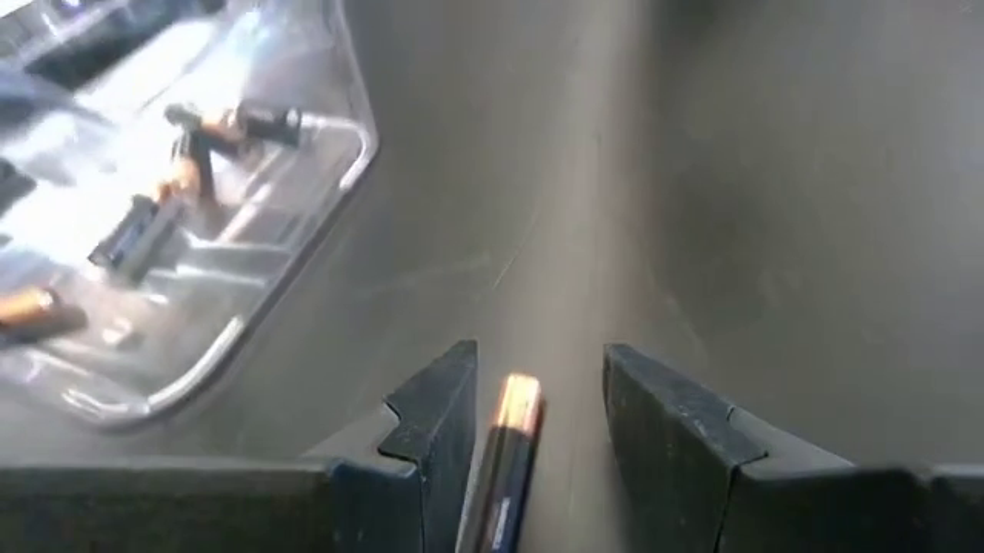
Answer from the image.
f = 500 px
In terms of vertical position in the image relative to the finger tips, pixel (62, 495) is further down.
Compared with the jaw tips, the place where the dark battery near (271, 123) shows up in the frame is higher.
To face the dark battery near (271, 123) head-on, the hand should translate 11.9 cm to the left and 4.6 cm up.
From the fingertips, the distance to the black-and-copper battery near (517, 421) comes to 2.1 cm.
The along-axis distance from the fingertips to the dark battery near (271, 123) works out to 15.4 cm.
